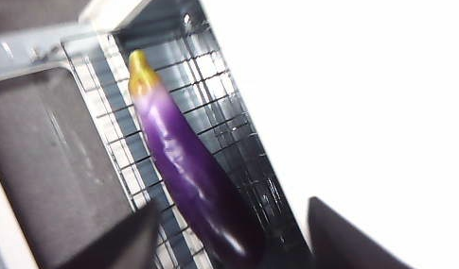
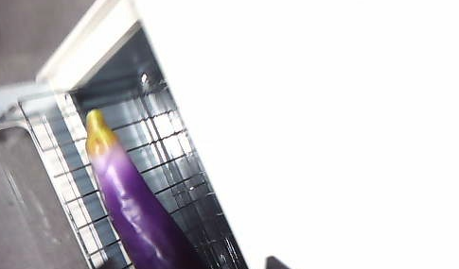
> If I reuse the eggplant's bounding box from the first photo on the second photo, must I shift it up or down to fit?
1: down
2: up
1
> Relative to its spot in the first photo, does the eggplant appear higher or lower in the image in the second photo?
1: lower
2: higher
1
